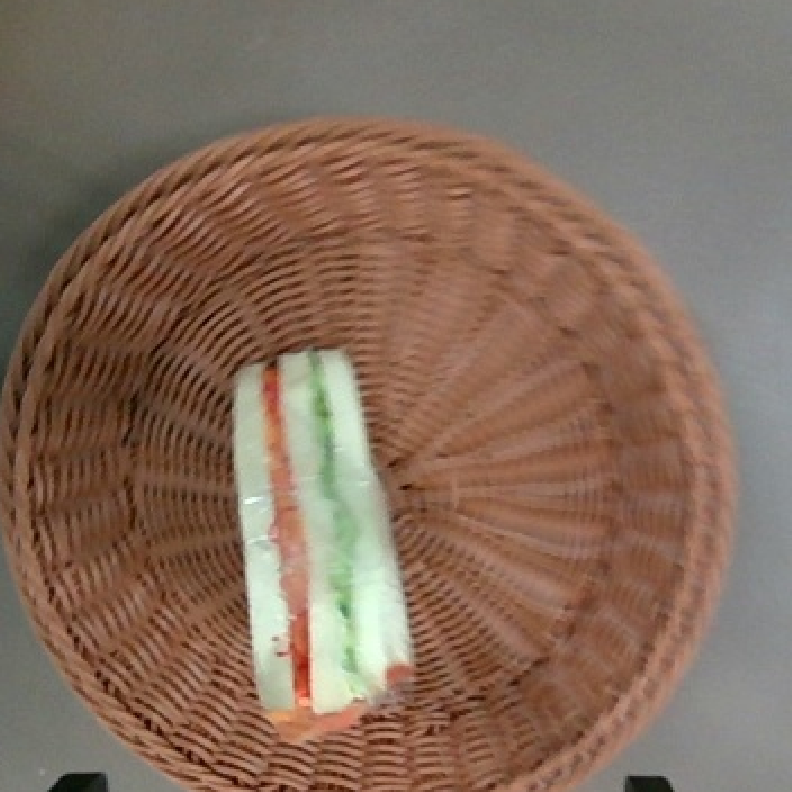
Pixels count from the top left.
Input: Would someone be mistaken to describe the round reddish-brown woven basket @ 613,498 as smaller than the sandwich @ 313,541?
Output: yes
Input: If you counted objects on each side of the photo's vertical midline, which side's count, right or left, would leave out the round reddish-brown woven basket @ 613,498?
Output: left
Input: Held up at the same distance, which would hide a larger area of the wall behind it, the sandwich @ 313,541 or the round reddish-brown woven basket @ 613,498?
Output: the round reddish-brown woven basket
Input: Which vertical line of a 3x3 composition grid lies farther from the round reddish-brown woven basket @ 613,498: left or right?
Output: left
